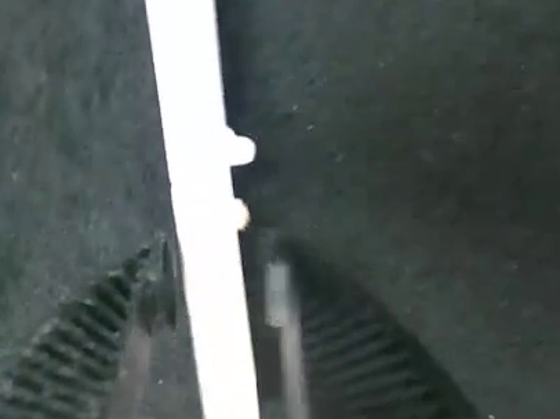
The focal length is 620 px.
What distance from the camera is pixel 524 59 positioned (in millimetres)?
135

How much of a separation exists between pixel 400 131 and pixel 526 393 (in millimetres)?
81

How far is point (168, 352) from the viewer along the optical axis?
0.530 feet

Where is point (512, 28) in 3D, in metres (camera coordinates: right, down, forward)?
(0.048, -0.038, 0.133)

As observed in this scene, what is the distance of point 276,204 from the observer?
0.479ft

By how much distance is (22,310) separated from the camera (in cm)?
15.3

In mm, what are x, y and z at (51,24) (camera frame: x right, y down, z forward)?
(-47, -39, 125)

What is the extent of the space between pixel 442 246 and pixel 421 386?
6.3 cm

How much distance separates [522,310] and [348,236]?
4.8 centimetres

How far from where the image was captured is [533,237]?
15.3 cm

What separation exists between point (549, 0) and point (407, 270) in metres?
0.067

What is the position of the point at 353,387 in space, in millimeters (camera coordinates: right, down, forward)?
(11, 26, 95)

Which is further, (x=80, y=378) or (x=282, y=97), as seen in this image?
(x=282, y=97)

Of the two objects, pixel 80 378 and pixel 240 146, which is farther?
pixel 240 146

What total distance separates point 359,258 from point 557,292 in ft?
0.162

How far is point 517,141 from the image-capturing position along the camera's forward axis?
5.63 inches

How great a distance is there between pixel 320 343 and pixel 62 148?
7.3 centimetres

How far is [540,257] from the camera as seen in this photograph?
0.155m

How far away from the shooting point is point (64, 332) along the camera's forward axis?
102 millimetres

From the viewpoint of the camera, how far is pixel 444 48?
0.437ft

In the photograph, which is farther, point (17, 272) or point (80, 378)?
point (17, 272)
